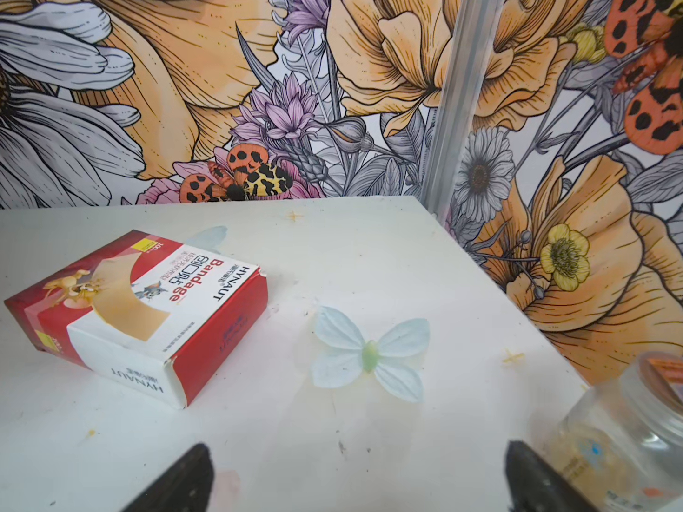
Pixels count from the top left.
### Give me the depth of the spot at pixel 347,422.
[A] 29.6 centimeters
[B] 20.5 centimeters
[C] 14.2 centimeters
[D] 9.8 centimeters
[B] 20.5 centimeters

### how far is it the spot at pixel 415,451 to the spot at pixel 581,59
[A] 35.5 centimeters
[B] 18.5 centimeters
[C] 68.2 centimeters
[A] 35.5 centimeters

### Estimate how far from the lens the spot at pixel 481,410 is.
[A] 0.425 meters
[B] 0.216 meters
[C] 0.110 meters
[B] 0.216 meters

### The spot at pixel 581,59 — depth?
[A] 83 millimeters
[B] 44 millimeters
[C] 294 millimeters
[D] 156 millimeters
[C] 294 millimeters

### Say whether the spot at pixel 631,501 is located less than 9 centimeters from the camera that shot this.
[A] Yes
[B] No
[B] No

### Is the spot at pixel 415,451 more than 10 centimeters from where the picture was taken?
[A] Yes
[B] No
[A] Yes

